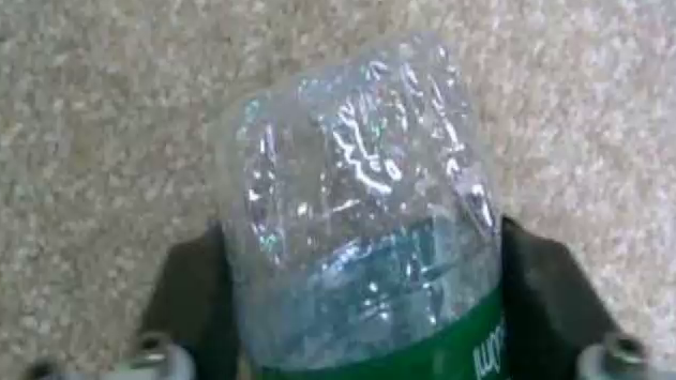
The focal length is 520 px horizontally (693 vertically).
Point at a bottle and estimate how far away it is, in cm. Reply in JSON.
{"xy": [377, 287], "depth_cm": 9.9}
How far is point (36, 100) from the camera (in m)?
0.120
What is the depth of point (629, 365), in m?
0.082
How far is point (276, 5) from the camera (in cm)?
14.0
